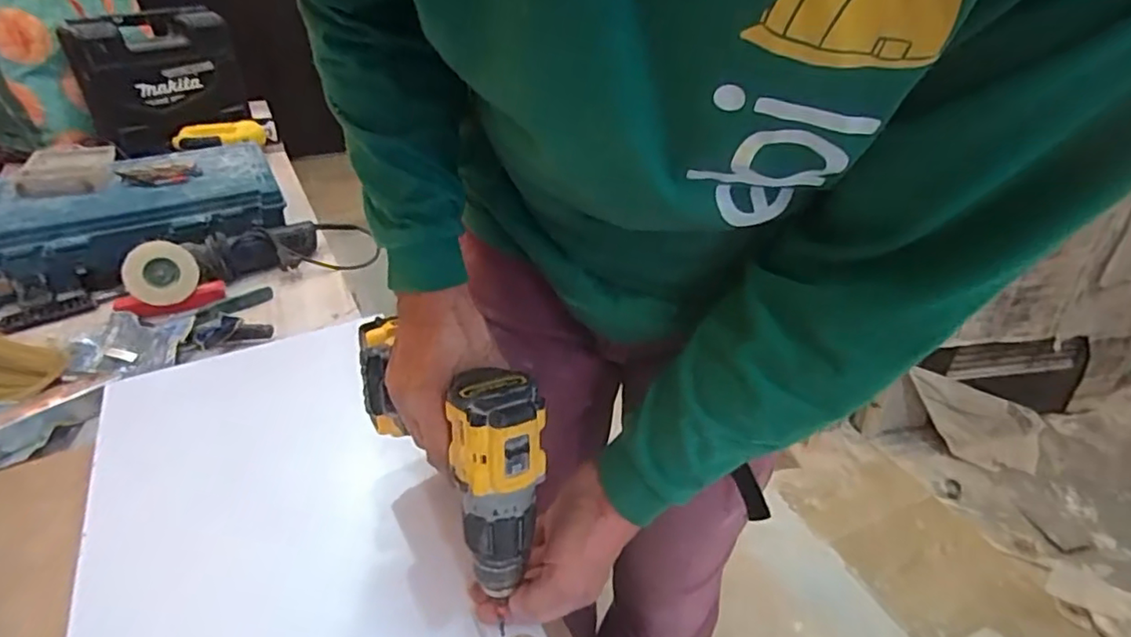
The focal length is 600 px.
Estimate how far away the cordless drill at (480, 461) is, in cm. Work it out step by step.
Edge pixels: (360, 326), (524, 571)
Actual span ≈ 24.1 cm
Span in pixels = √((524 − 360)² + (571 − 326)²) = 295 px
Depth = focal length × actual span / span in pixels = 600 × 24.1 / 295 = 49.0 cm
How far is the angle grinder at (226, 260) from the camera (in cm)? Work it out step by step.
Edge pixels: (120, 274), (316, 249)
Actual span ≈ 32.5 cm
Span in pixels = √((316 − 120)² + (274 − 249)²) = 198 px
Depth = focal length × actual span / span in pixels = 600 × 32.5 / 198 = 98.5 cm
